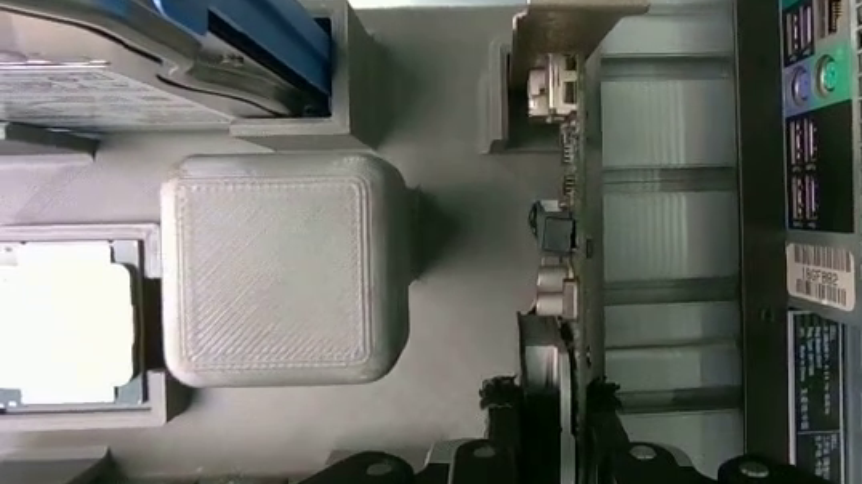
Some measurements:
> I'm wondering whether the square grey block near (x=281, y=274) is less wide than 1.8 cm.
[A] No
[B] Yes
A
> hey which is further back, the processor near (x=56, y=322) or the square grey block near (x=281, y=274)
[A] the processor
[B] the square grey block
A
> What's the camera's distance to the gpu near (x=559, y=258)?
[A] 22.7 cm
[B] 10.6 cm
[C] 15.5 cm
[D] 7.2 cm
C
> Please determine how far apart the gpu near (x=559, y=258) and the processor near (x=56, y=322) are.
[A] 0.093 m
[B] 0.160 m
B
